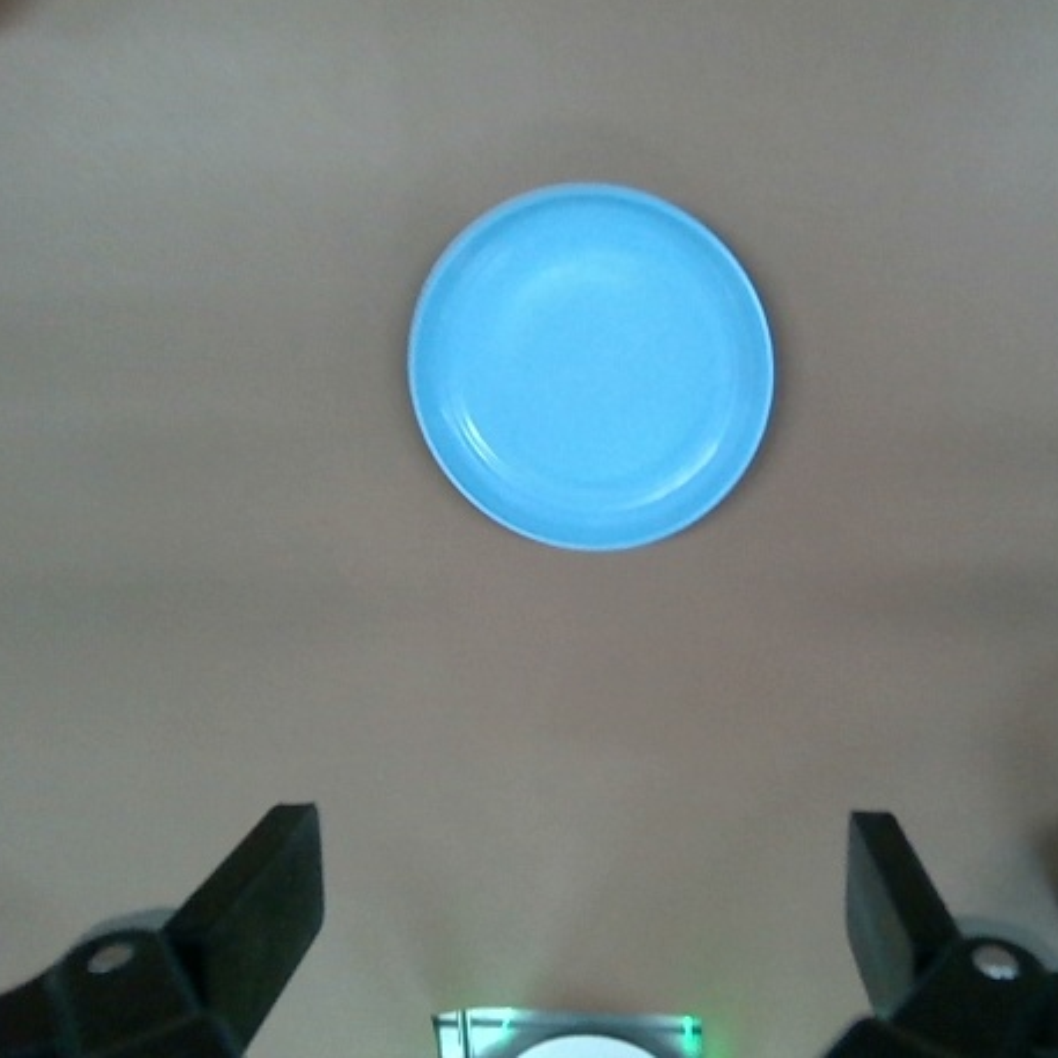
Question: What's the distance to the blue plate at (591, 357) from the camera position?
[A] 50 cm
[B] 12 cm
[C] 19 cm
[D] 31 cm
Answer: A

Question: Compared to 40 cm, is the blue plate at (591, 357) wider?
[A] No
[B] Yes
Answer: A

